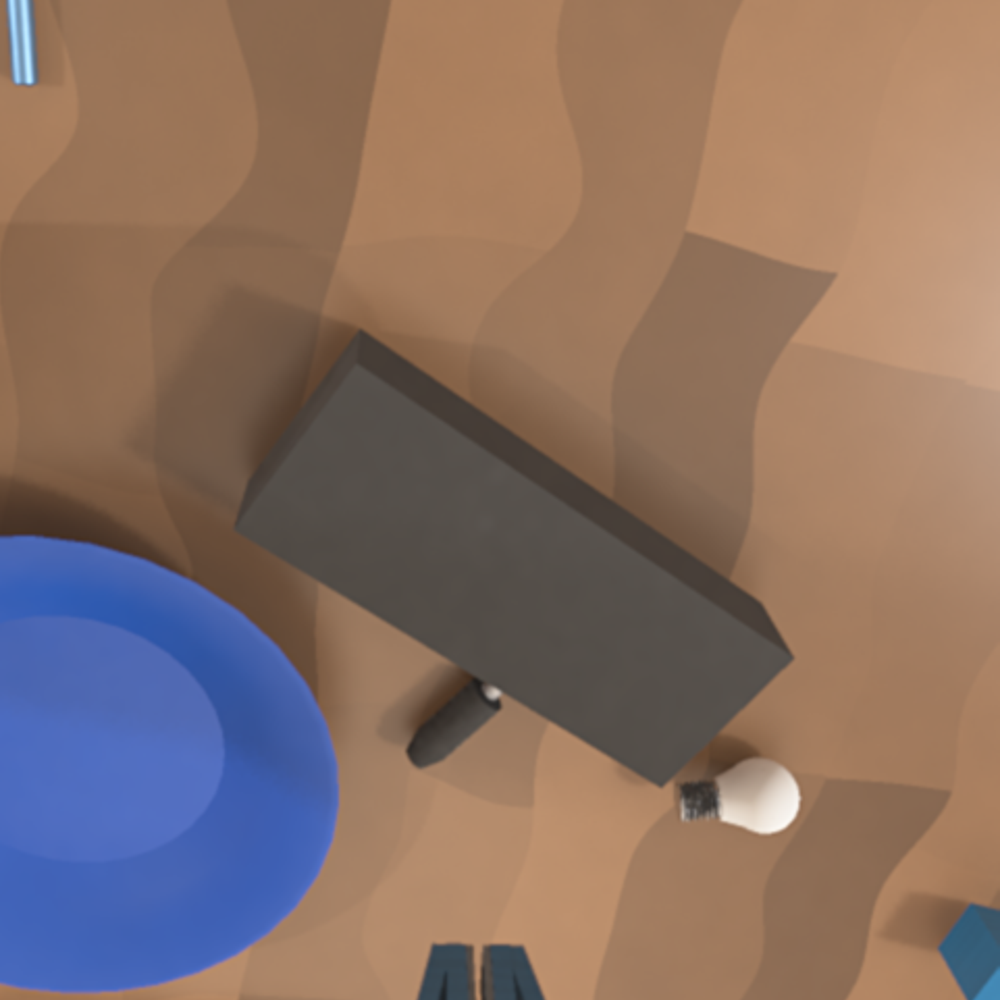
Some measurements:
left or right to line up w/ the bulb at x=741, y=797? Tell me briefly.
For the bulb at x=741, y=797, it's right.
In which lateral direction, left or right, does the plate at x=69, y=766 sit relative to the gripper? Tell me briefly.
The plate at x=69, y=766? left.
Which side would I find the block at x=508, y=564 on relative to my fingers, left or right? Tell me briefly.
The block at x=508, y=564? right.
